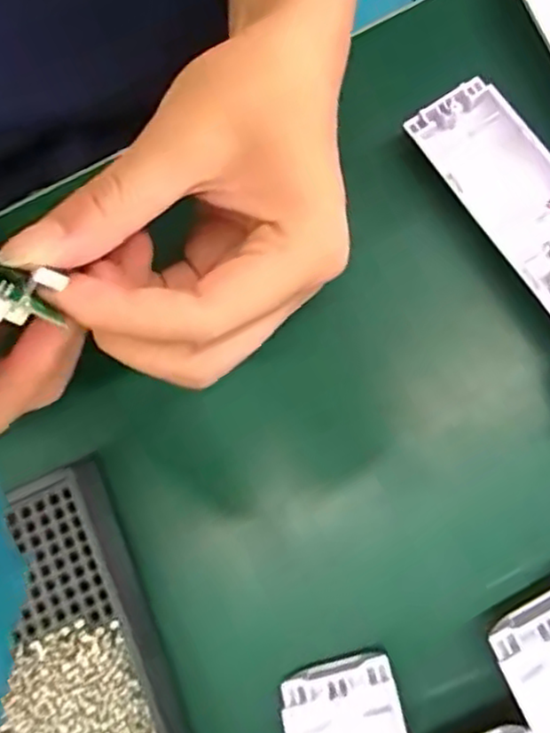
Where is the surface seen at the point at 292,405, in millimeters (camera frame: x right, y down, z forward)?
(10, 17, 325)

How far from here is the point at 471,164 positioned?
28.2 cm

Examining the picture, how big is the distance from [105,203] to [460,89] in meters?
0.164

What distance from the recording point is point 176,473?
32.1cm

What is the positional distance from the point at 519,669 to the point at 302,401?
0.463ft

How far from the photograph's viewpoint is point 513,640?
0.244 m

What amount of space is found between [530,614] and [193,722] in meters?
0.135

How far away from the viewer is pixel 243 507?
315 millimetres

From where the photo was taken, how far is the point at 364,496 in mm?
306

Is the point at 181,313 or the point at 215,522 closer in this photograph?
the point at 181,313

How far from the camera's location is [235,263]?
19.8 cm

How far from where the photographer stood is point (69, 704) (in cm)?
27.8

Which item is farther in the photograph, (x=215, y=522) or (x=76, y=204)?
(x=215, y=522)

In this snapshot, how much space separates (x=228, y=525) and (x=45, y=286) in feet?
0.514

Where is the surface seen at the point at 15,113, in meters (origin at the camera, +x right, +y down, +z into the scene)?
(-0.129, -0.129, 0.341)

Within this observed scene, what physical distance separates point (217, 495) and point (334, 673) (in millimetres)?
90

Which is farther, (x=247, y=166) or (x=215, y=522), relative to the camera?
(x=215, y=522)

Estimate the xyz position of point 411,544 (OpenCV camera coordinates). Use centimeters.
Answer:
(6.0, 7.4, 29.4)

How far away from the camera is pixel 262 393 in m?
0.330

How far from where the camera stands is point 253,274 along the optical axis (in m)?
0.197

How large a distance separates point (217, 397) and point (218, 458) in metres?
0.029
